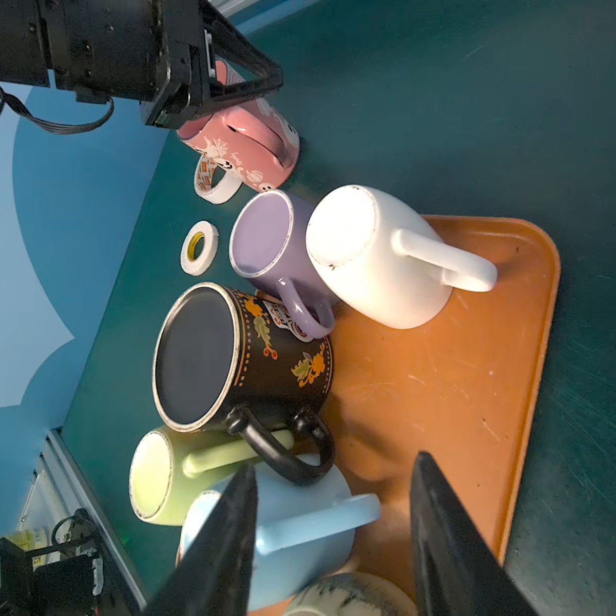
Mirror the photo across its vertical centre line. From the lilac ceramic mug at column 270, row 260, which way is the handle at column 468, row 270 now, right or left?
left
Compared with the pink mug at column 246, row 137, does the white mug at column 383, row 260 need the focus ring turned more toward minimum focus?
yes
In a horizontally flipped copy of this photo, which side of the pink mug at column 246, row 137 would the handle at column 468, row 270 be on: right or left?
left
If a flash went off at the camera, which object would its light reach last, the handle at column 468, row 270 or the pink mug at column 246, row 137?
the pink mug
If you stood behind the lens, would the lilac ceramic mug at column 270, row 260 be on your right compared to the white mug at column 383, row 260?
no
